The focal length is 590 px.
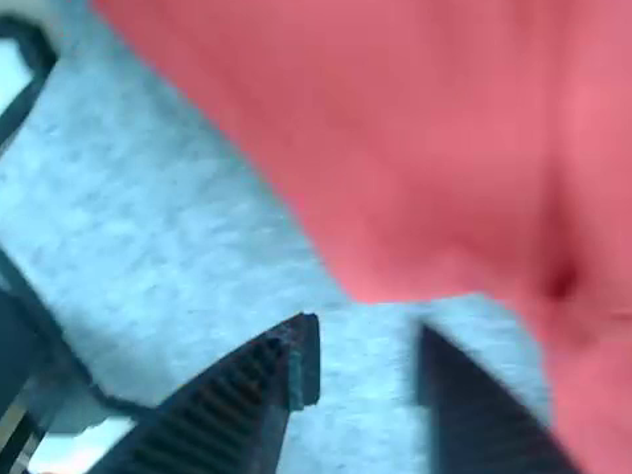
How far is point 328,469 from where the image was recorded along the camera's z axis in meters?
0.25

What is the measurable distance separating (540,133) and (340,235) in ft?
0.20

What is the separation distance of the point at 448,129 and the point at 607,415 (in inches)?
4.92

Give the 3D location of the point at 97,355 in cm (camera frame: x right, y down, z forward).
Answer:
(-8.0, 4.3, 22.6)

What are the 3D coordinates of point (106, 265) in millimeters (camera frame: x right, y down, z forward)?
(-66, 9, 193)

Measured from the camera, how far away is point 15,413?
255mm

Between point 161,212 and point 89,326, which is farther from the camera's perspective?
point 89,326

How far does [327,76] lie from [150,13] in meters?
0.04

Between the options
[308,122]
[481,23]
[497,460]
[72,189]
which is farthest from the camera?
[72,189]

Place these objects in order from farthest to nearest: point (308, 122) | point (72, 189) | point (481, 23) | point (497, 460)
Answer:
1. point (72, 189)
2. point (308, 122)
3. point (481, 23)
4. point (497, 460)

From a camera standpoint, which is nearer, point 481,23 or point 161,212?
point 481,23

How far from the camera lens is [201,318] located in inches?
7.98

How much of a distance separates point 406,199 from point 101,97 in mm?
82

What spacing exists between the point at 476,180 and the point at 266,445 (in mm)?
86

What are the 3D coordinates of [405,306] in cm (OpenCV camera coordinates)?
(2.8, 2.2, 18.4)

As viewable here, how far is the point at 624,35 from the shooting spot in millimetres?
123

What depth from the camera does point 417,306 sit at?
18.3 centimetres

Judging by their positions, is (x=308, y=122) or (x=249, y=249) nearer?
(x=308, y=122)

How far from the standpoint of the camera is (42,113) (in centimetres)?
15.9

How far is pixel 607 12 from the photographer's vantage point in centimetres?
12.1

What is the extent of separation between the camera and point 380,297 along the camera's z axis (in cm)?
18.3

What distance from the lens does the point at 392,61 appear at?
13.6cm

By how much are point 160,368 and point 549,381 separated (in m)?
0.14
